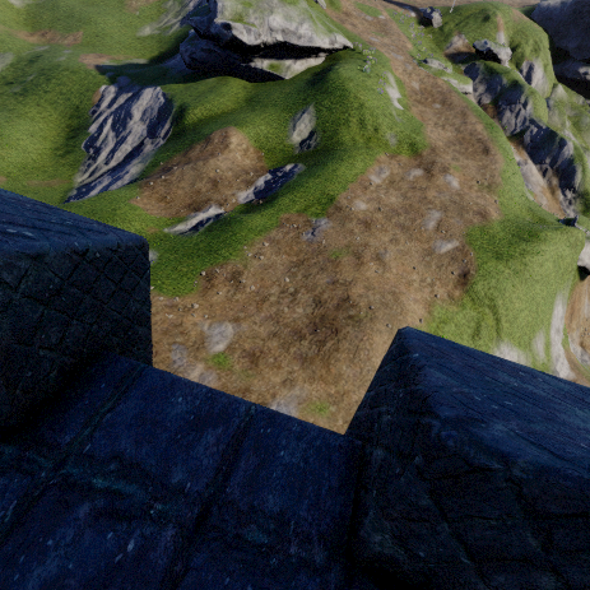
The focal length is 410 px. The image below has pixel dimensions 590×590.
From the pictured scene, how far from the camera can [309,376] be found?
18552 mm

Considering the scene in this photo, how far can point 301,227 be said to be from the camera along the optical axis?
25.6 metres

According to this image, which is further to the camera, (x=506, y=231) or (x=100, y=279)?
(x=506, y=231)

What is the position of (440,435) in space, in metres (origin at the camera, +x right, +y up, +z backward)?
(0.44, -0.43, -1.20)

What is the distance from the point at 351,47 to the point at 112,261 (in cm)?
4610

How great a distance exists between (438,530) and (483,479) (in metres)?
0.36

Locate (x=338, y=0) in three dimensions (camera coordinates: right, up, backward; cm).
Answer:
(504, 3353, -4973)

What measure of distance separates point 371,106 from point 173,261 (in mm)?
21144

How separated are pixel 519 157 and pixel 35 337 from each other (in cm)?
4800

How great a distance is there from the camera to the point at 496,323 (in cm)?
2395

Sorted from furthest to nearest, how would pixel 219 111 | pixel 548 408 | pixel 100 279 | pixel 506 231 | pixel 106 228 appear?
pixel 219 111
pixel 506 231
pixel 106 228
pixel 100 279
pixel 548 408

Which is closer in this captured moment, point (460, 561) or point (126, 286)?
point (460, 561)

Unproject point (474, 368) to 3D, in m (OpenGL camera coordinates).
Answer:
(0.87, -0.36, -1.94)

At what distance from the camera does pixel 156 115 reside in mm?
39055

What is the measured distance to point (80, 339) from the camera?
2174 mm

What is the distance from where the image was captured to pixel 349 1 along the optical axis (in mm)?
50894

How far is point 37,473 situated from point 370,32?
5397cm

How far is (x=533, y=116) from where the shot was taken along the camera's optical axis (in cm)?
4346

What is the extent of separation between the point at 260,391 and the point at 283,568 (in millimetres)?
16115

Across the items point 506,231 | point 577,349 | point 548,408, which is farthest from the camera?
point 577,349

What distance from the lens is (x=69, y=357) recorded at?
2.12 meters

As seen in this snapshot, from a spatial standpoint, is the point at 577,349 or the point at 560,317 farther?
the point at 577,349

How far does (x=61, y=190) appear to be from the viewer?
3645 cm
